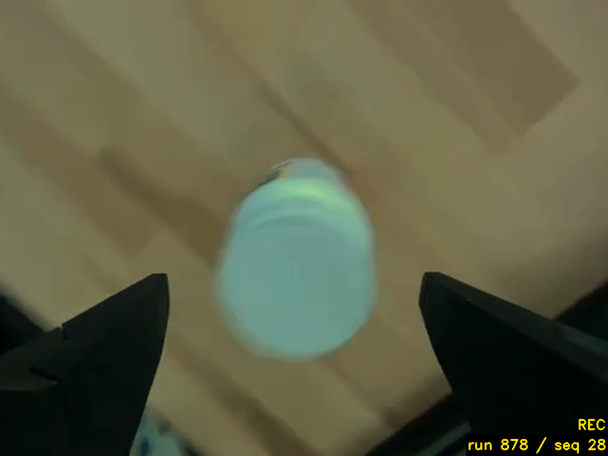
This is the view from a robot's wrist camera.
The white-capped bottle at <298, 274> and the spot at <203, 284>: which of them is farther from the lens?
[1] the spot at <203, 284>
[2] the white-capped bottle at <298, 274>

1

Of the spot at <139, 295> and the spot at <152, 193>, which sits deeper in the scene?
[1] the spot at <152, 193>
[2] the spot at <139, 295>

1

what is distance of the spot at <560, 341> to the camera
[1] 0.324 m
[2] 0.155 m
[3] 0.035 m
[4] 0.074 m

4

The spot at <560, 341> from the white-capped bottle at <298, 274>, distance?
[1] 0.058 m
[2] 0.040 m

1

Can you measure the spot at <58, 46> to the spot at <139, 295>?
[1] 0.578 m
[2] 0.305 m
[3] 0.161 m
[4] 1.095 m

3

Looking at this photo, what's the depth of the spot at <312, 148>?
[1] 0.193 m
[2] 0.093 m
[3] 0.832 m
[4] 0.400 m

1

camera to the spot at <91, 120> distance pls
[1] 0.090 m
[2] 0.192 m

2

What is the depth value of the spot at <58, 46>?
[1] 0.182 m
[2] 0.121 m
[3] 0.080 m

1

